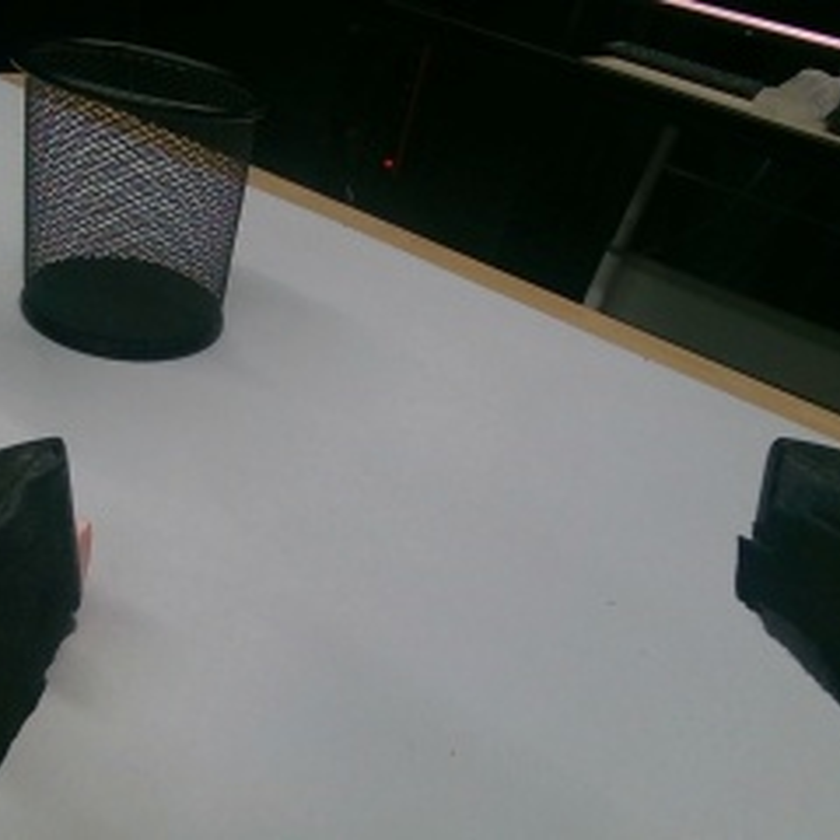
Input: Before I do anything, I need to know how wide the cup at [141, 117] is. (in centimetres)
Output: 7.6 cm
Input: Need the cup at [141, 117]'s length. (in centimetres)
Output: 12.6 cm
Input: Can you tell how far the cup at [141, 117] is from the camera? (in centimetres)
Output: 24.7 cm
